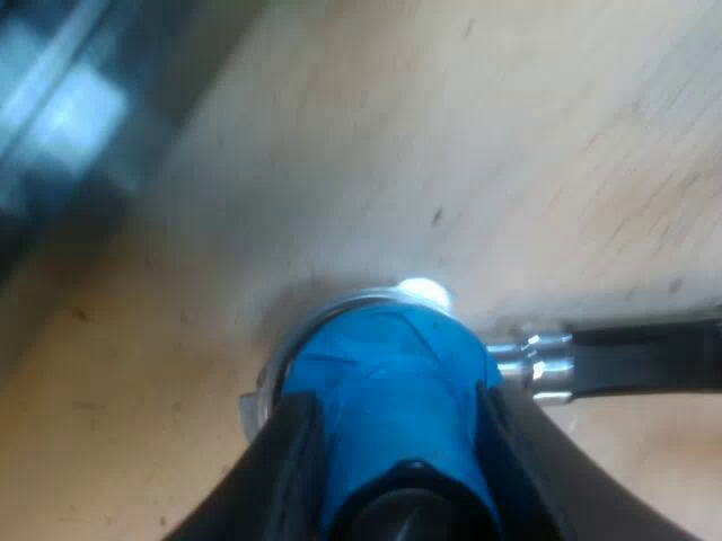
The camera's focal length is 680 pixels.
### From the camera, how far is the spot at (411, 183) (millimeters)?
around 215 millimeters

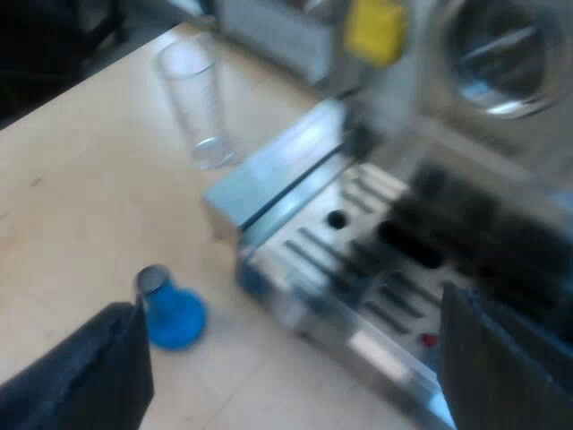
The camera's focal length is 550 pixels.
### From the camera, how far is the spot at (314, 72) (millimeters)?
around 584 millimeters

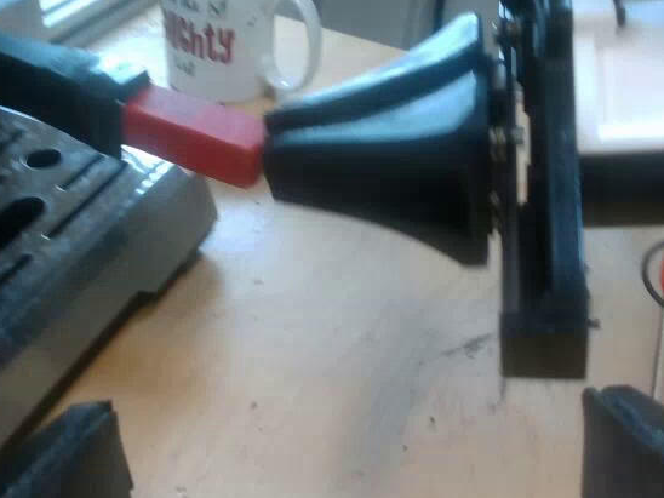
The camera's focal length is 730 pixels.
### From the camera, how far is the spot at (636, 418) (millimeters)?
around 100 millimeters

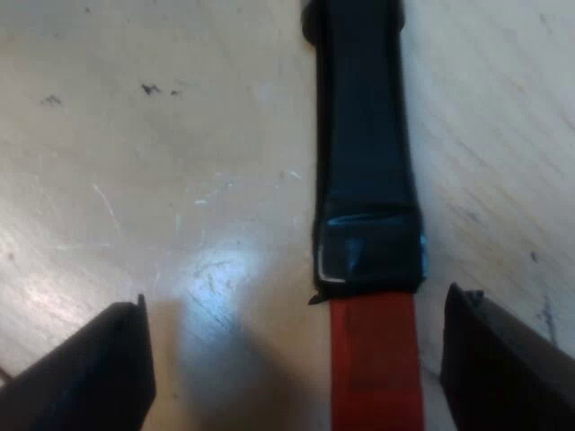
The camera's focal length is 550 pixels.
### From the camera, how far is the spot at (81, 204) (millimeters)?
around 146 millimeters

